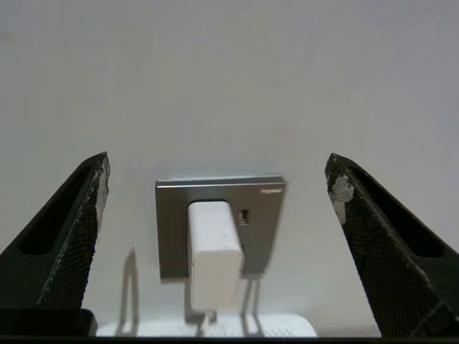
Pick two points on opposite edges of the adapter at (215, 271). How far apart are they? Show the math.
Actual size ≈ 7.6 cm
Opposite edges: (215, 201), (215, 310)
Size in the image = 310 - 201 = 109 px
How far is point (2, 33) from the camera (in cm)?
15.6
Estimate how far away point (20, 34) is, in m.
0.157
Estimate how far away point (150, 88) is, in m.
0.175
